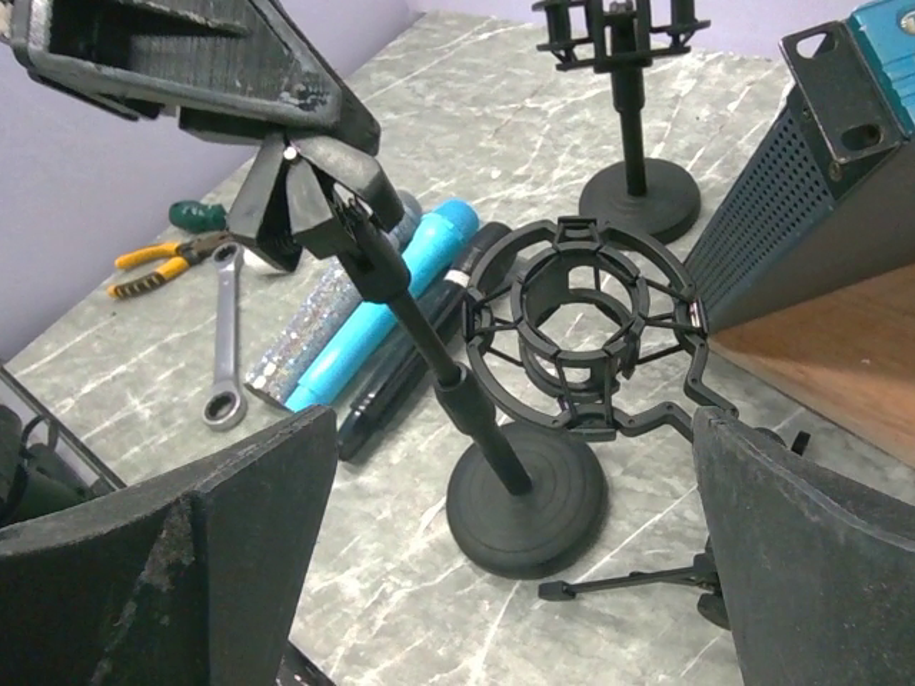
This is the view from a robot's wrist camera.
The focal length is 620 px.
how far is the stand at pixel x=529, y=485 in front of gripper along the direction its pointing
Tell me briefly. -> About 10.8 centimetres, forward only.
By how much, and which way, is the stand at pixel x=529, y=485 off to the side of the gripper? Tell me briefly. -> Looks like 0.2 centimetres to the right.
